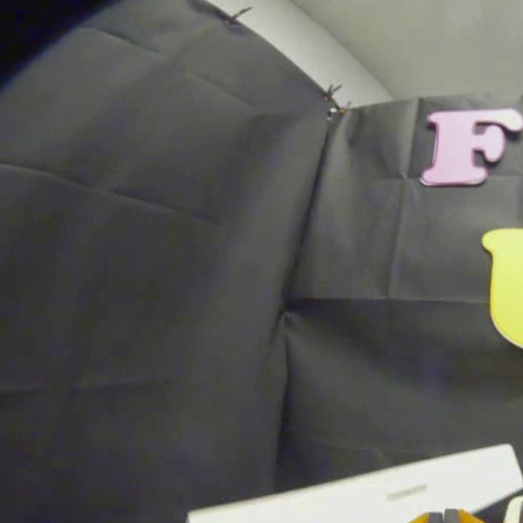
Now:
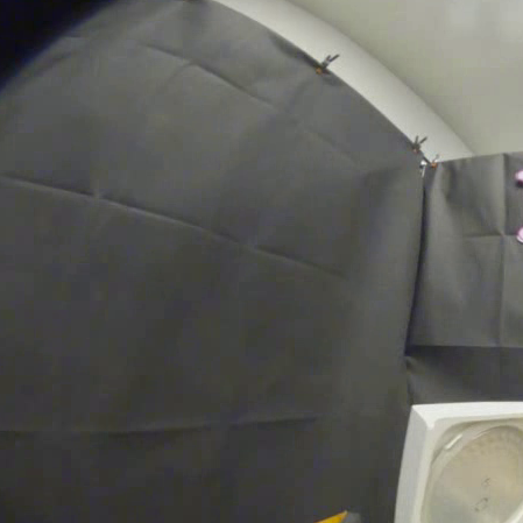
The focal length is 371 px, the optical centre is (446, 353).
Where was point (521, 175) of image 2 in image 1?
[433, 117]
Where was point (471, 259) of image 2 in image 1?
[366, 203]
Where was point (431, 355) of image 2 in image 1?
[315, 311]
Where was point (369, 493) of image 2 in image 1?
[234, 473]
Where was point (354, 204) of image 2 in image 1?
[237, 145]
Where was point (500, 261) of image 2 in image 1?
[398, 205]
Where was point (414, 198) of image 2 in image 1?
[313, 144]
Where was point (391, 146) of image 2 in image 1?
[296, 91]
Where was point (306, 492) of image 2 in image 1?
[165, 470]
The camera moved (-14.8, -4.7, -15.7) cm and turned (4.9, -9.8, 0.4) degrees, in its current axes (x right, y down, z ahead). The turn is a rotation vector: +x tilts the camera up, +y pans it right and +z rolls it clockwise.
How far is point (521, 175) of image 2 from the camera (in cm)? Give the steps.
Same point in image 1: (433, 117)
Lens distortion: too large to triangulate
Depth by eye ≈ 123.6 cm
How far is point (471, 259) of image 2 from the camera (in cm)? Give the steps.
Same point in image 1: (366, 203)
Lens distortion: too large to triangulate
Depth by eye ≈ 122.9 cm
